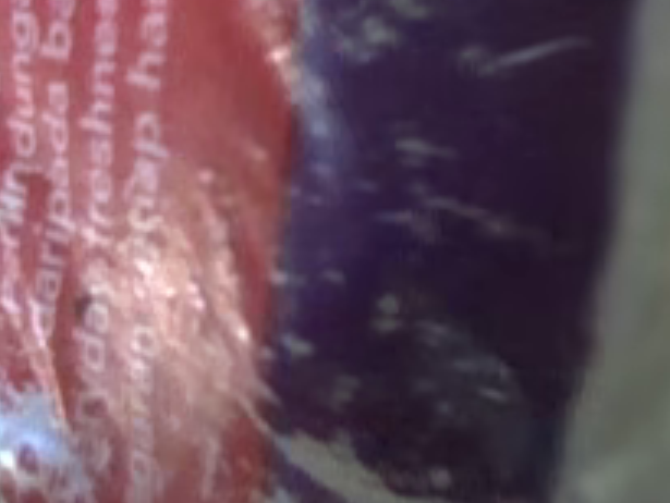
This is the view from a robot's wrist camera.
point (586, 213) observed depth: 5.8 cm
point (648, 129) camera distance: 5.8 cm
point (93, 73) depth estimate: 6.4 cm
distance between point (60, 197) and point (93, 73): 0.9 cm
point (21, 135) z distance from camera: 7.0 cm
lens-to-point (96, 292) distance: 6.8 cm
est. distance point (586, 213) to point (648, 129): 0.6 cm
